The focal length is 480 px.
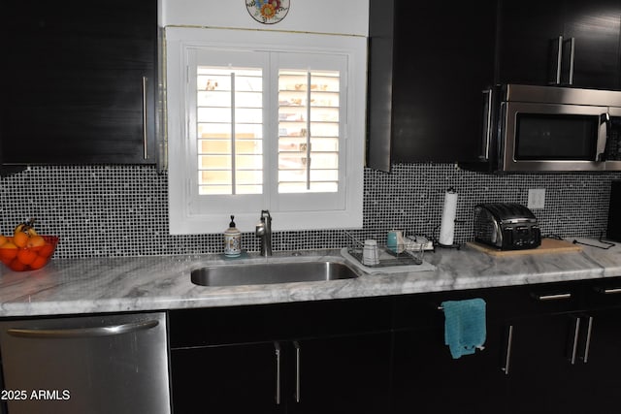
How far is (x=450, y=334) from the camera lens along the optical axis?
189 cm

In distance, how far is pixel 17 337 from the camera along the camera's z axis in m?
1.61

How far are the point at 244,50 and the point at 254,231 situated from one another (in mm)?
857

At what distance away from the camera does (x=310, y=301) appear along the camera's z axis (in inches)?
71.1

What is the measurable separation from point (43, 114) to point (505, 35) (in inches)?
77.6

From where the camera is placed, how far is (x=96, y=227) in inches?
86.8

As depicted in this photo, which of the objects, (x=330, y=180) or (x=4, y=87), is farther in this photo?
(x=330, y=180)

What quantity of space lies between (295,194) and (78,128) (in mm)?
1009

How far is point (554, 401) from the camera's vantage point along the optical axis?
2143 millimetres

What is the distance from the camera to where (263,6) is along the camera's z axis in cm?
222

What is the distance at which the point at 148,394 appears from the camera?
1.71 meters

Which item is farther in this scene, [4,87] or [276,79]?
[276,79]

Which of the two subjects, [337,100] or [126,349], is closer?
[126,349]

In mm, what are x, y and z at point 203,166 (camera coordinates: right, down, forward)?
(-504, -192, 2242)

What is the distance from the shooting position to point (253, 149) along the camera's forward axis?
7.49ft

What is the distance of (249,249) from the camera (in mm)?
2383

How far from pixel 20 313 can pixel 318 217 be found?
1.34 metres

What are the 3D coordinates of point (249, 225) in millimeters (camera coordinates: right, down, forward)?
(-298, 91, 2342)

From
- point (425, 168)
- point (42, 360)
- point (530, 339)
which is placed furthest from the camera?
point (425, 168)

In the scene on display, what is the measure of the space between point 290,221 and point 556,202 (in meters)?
1.56

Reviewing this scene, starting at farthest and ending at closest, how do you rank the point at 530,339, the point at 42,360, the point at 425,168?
the point at 425,168 → the point at 530,339 → the point at 42,360

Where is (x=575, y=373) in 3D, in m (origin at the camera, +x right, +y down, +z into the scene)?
(1.19, 0.75, 2.14)

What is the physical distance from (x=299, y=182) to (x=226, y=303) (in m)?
0.82
